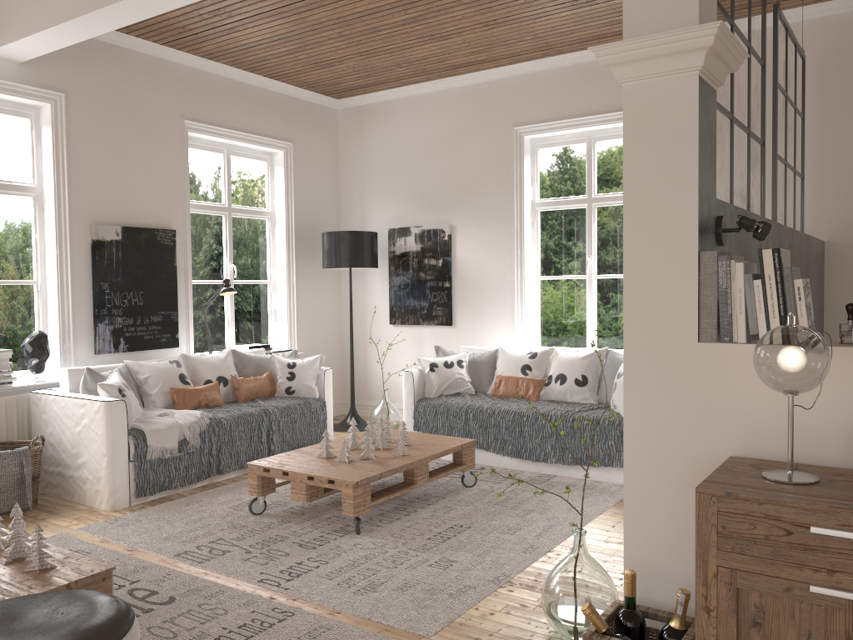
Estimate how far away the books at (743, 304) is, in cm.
224.5
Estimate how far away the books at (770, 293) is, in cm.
219.7
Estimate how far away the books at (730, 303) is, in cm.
226.3
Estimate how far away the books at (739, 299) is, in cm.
225.4
